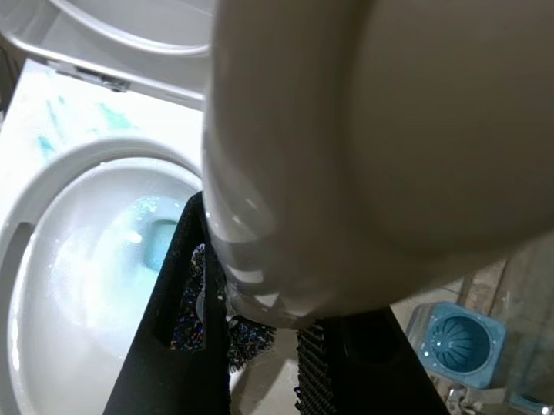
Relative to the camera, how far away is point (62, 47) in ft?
1.696

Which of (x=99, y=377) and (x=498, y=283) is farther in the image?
(x=498, y=283)

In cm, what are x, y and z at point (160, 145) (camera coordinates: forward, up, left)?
(55.7, 7.1, 13.4)

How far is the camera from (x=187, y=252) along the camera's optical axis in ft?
0.336

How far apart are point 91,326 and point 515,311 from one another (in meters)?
0.660

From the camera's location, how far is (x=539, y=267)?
34.59 inches

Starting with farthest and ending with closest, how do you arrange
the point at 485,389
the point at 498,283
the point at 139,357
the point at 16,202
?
the point at 498,283
the point at 485,389
the point at 16,202
the point at 139,357

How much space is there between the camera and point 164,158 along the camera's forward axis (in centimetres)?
61.4

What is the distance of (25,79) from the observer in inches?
22.76

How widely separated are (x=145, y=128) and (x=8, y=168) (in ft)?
0.573

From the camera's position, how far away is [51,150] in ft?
1.834

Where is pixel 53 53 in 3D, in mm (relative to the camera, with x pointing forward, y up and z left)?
(537, 175, 252)

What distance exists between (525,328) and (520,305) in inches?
1.68

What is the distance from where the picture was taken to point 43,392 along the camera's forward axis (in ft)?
1.903

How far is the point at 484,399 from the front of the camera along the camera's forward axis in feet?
2.378

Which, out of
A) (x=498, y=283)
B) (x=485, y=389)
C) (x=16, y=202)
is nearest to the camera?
(x=16, y=202)

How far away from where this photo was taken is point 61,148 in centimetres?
55.9

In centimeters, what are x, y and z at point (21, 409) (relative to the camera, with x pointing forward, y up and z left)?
(55.1, -24.5, 30.8)

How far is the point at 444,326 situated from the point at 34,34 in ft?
2.136

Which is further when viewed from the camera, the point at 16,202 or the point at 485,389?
the point at 485,389

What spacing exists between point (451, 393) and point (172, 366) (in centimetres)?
83.5

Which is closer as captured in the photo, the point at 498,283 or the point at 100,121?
the point at 100,121

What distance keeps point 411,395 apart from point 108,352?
2.101ft
